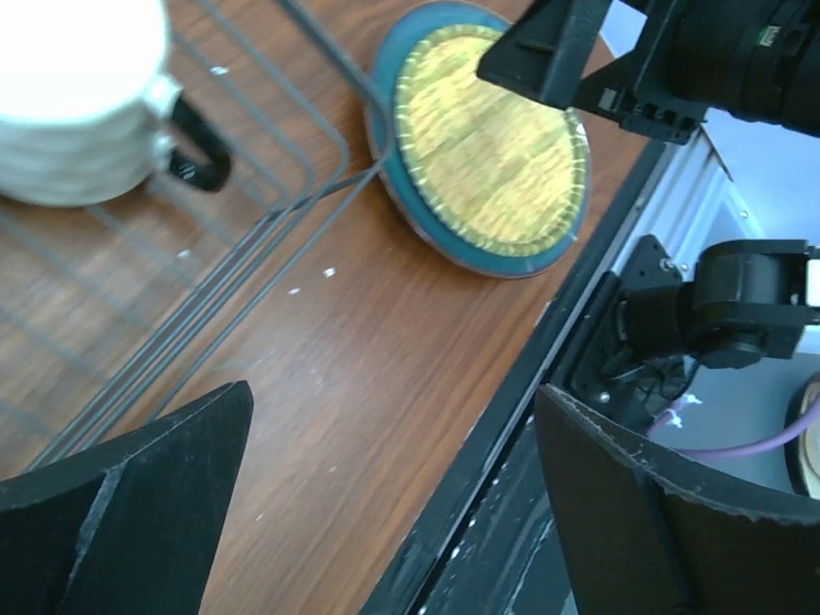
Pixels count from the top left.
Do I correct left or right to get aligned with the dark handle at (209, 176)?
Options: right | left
left
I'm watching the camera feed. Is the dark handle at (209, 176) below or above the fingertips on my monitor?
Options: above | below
above
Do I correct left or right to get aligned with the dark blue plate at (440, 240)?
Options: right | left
right
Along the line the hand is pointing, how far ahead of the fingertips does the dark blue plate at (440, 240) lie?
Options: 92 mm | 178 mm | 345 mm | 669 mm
178 mm
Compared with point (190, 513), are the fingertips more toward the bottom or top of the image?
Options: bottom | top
top
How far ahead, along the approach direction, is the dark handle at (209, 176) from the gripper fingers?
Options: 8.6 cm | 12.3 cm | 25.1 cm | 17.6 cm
12.3 cm
